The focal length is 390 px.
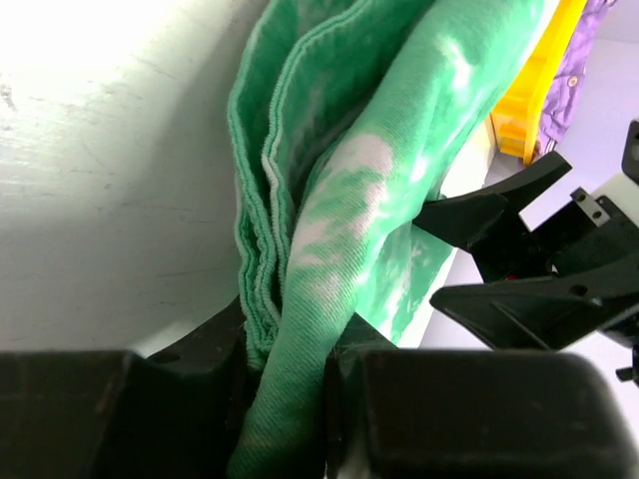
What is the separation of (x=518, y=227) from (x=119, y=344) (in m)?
0.289

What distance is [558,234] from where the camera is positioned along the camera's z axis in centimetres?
28.4

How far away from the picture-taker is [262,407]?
0.078m

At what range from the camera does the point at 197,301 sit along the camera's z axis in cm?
14.5

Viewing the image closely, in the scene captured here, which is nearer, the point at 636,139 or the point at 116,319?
the point at 116,319

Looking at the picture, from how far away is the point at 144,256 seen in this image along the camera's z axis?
0.382 ft

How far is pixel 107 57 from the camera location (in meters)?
0.087

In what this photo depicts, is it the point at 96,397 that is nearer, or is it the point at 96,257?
the point at 96,397

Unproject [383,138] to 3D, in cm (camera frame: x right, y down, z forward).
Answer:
(1.9, -2.7, 10.1)

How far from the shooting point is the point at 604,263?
0.781 ft

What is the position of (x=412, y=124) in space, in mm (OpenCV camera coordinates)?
(27, -32, 105)

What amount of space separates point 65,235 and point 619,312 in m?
0.260

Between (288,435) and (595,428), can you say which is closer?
(595,428)

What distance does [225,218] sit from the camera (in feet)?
0.463

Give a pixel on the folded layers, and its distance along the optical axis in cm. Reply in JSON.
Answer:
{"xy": [300, 289], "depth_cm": 8.6}

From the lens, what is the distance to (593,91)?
69.9 centimetres

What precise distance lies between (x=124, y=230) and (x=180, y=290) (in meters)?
0.035

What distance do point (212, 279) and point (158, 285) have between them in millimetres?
25
